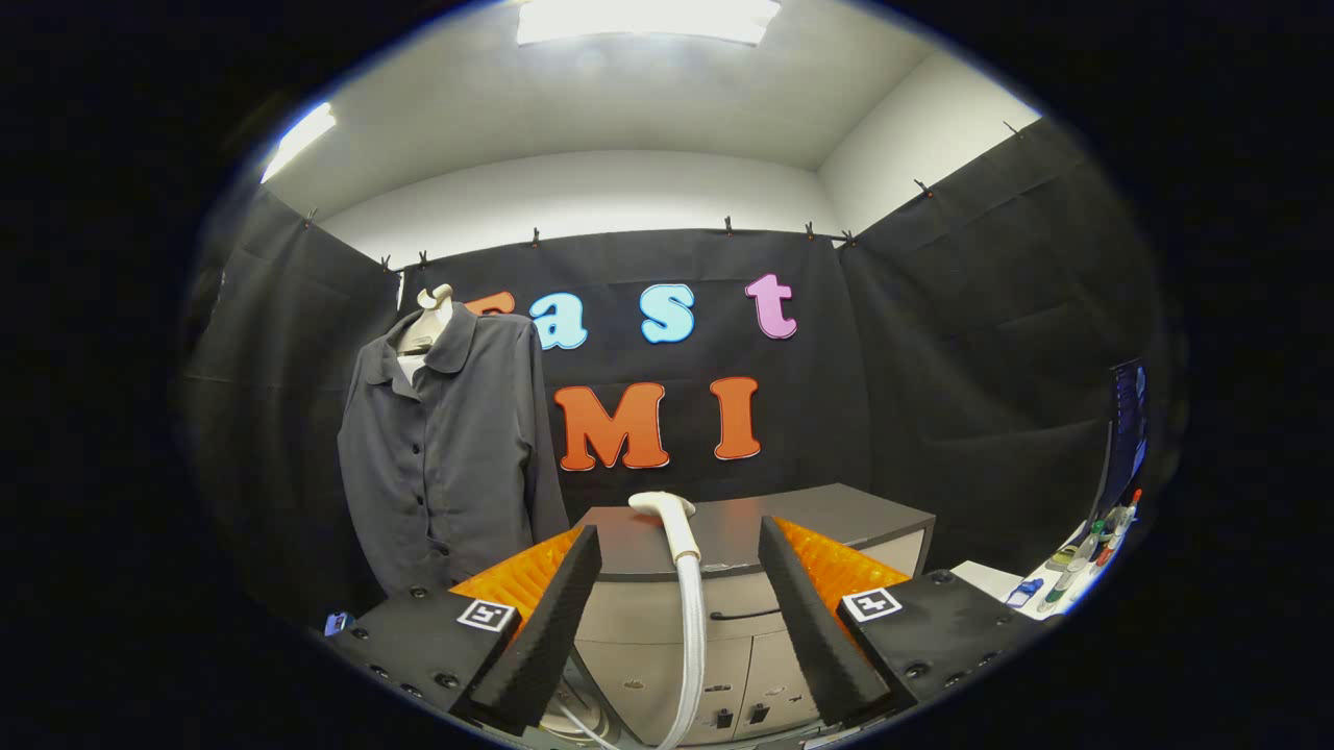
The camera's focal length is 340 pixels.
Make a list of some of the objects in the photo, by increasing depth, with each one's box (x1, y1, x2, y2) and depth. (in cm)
- dark gray shirt: [338, 302, 569, 594], 43.9 cm
- orange letter: [553, 383, 669, 471], 116.4 cm
- light blue letter: [529, 293, 588, 350], 118.7 cm
- orange letter: [465, 292, 515, 316], 119.3 cm
- orange letter: [710, 377, 761, 460], 121.2 cm
- black curtain: [400, 230, 870, 522], 122.0 cm
- light blue letter: [640, 284, 694, 344], 123.8 cm
- pink letter: [745, 273, 797, 340], 129.0 cm

